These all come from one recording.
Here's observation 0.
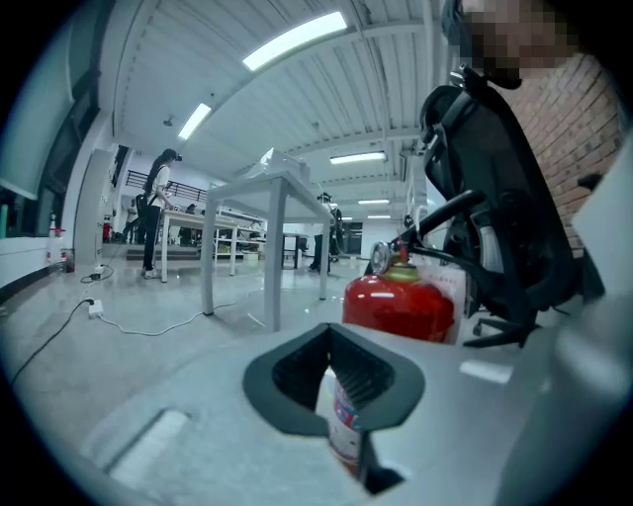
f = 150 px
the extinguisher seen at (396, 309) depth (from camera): 0.12 m
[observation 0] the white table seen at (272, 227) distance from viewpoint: 0.58 m
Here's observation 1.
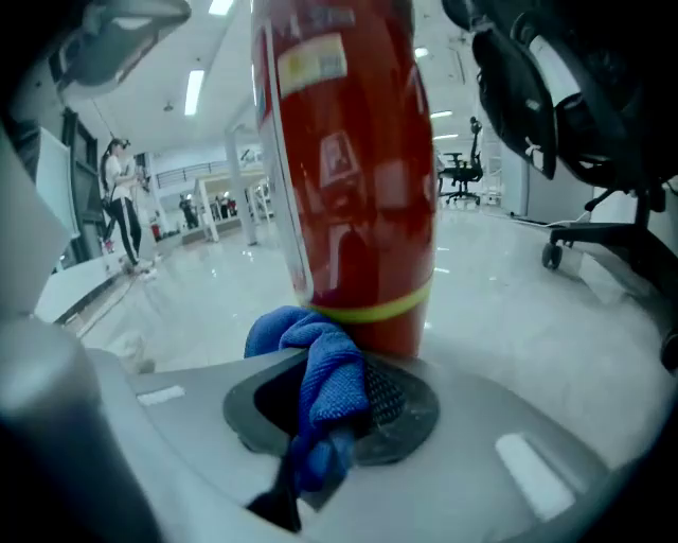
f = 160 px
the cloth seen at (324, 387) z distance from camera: 0.07 m
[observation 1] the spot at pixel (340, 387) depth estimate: 0.06 m
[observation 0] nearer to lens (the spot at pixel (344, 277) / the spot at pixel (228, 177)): the spot at pixel (344, 277)
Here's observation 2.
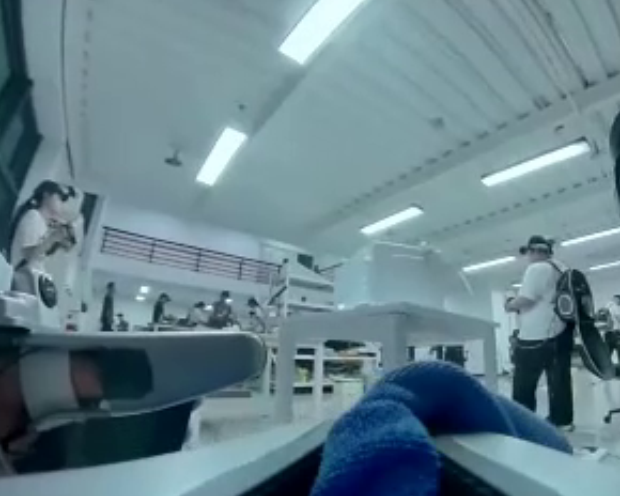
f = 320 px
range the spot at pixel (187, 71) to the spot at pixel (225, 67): 0.36 m
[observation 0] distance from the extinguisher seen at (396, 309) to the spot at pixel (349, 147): 3.76 m
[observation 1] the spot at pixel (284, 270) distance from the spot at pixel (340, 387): 0.43 m
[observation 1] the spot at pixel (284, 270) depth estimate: 0.46 m
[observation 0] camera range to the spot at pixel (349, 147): 2.98 m
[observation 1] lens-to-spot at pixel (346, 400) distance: 0.06 m
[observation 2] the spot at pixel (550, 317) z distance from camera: 1.90 m
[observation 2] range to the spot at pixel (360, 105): 2.92 m
